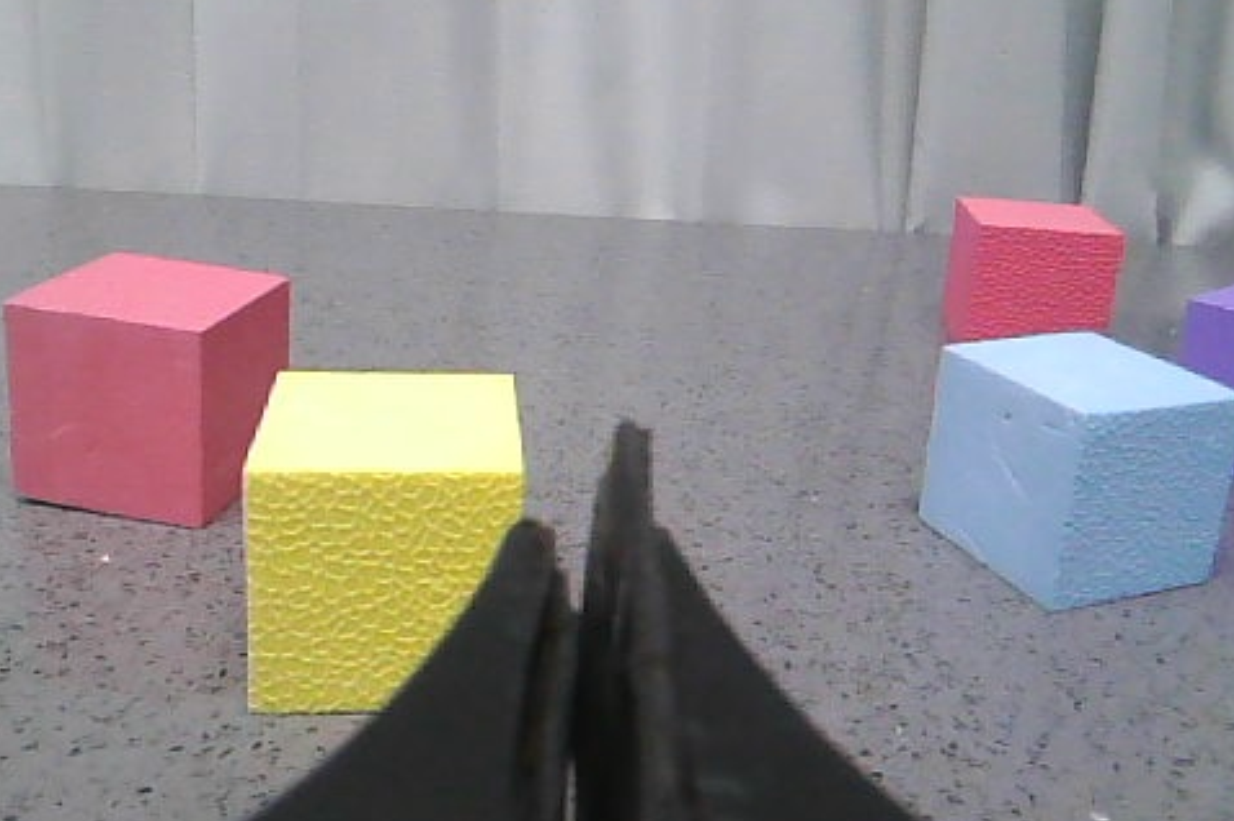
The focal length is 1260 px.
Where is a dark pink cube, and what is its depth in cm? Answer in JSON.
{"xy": [143, 357], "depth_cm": 35.5}
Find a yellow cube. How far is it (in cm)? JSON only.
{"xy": [383, 476], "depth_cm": 27.1}
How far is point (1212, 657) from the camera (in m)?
0.334
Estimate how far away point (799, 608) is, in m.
0.345
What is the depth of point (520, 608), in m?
0.098
